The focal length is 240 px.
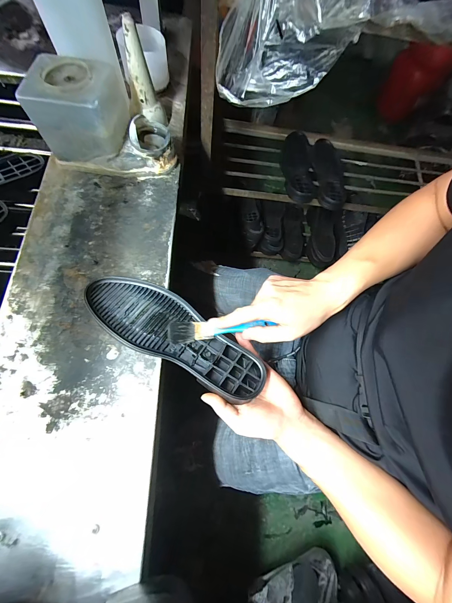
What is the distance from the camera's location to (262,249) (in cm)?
106.9

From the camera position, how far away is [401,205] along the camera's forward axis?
36.2cm

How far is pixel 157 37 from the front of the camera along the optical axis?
0.478m

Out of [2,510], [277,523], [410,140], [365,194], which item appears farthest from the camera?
[410,140]

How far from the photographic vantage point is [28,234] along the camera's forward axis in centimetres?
38.5

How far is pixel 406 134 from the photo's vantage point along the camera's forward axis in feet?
4.500

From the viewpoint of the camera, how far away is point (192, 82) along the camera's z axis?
3.024ft

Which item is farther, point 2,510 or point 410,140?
point 410,140

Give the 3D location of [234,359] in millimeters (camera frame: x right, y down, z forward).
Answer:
(13, 87, 360)

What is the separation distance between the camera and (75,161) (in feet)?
1.373

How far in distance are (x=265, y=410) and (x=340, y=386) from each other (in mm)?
114

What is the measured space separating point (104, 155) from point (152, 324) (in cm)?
29.7

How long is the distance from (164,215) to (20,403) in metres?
0.341

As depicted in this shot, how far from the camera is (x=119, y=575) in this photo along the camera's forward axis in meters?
0.273

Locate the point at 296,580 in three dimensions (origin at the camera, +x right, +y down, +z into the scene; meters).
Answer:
(0.220, 0.862, 0.741)

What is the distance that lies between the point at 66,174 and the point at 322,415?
589mm

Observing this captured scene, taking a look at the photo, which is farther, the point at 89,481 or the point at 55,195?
the point at 55,195

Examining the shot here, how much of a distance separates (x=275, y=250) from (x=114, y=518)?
94.3cm

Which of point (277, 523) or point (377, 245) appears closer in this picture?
point (377, 245)

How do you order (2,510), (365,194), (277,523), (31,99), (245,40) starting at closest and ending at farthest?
(2,510) < (31,99) < (245,40) < (365,194) < (277,523)

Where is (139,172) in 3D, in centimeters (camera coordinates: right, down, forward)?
(-15.4, -23.0, 42.7)

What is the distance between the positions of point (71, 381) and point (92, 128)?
36.9 centimetres

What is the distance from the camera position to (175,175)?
44.7cm
